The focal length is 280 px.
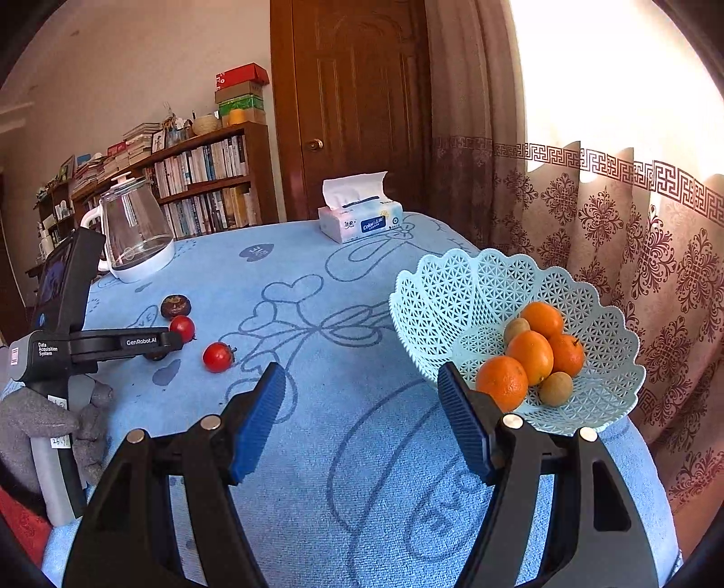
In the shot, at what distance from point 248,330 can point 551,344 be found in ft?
0.923

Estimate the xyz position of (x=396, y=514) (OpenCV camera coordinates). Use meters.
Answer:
(0.021, 0.119, 0.116)

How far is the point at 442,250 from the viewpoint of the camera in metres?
0.392

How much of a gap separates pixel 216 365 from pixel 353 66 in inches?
58.38

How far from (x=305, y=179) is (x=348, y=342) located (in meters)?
1.319

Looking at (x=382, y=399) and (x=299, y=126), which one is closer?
(x=382, y=399)

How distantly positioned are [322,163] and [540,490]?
1479mm

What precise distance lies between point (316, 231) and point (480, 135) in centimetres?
77.5

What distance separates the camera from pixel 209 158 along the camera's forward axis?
1134 millimetres

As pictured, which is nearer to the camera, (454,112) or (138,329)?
(138,329)

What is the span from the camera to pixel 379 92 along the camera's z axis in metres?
1.123

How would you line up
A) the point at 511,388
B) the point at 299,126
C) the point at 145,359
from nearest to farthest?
the point at 511,388
the point at 145,359
the point at 299,126

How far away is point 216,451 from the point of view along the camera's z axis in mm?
63

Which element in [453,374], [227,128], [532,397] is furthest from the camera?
[227,128]

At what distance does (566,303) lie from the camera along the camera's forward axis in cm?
22.4

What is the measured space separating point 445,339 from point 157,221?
536 millimetres

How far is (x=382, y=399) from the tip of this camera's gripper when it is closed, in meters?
0.074

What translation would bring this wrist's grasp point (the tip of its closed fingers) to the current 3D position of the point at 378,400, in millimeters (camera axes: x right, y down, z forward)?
(13, 39, 61)

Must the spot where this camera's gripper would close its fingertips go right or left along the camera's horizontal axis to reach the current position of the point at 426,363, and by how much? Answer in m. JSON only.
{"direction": "right", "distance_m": 0.037}

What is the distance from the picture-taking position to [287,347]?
24.4 centimetres

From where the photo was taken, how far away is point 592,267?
0.461 m

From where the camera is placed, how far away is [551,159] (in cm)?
54.9

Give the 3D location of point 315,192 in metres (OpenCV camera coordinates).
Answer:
(-0.229, -0.550, 1.391)

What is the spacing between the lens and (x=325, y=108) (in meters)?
1.171

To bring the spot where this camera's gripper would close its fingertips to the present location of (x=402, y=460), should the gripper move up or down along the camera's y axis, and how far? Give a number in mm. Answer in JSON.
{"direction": "down", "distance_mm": 63}

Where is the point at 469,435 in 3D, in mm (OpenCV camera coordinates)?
(35, 45, 77)

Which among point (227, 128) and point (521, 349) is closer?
point (521, 349)
